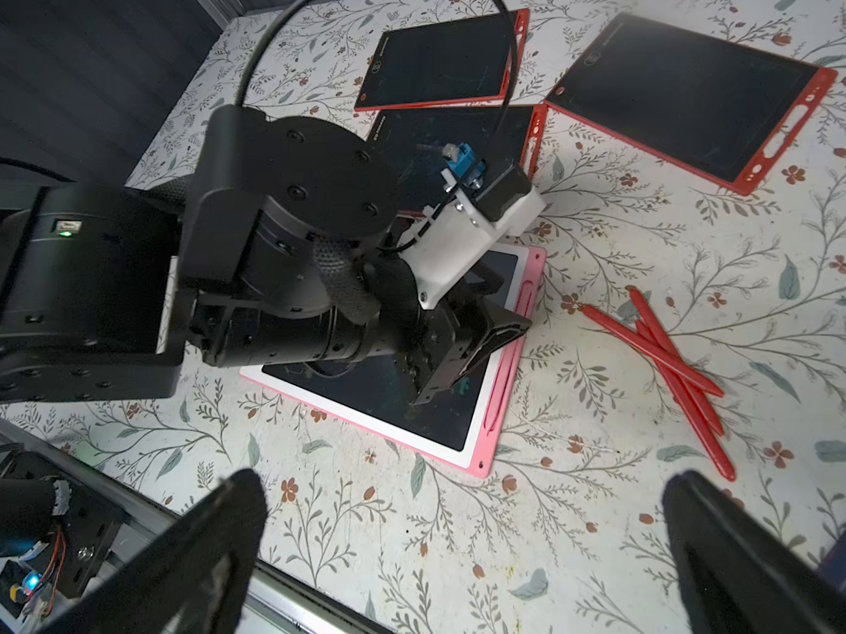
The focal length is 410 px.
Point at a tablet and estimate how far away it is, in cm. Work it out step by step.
Location: (704, 100)
Opposite edges: (592, 42), (795, 136)
Apparent size = √((795 - 592)² + (136 - 42)²) = 224 px
Physical size ≈ 22.2 cm
Distance from the camera = focal length · physical size / apparent size = 410 · 22.2 / 224 = 40.6 cm
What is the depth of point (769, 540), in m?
0.072
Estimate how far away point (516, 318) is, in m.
0.291
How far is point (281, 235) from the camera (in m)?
0.151
